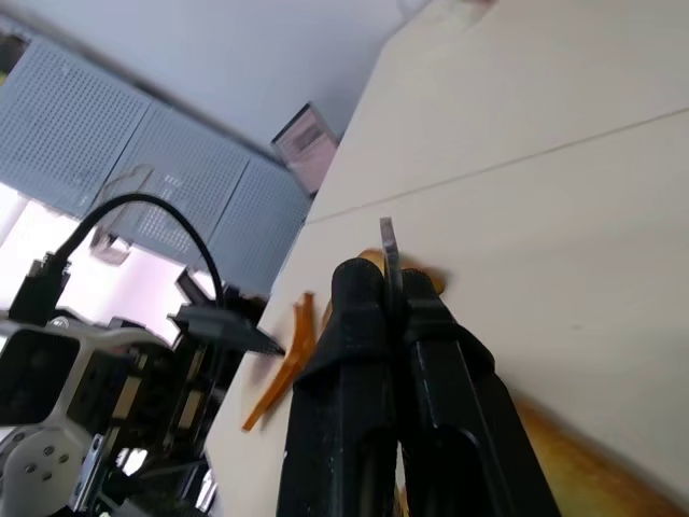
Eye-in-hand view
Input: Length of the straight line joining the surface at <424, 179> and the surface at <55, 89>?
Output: Straight line: 125.4 cm.
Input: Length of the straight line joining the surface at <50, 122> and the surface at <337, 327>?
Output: Straight line: 145.6 cm.
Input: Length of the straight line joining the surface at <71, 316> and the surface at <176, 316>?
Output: Straight line: 6.2 cm.
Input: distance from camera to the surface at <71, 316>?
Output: Approximately 23.6 cm.
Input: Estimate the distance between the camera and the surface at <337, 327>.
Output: About 7.1 cm.
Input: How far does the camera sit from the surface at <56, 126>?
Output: Somewhere near 120.1 cm.
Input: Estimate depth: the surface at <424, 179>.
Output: Looks like 44.7 cm.
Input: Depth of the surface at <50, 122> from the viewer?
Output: 119.4 cm, roughly.
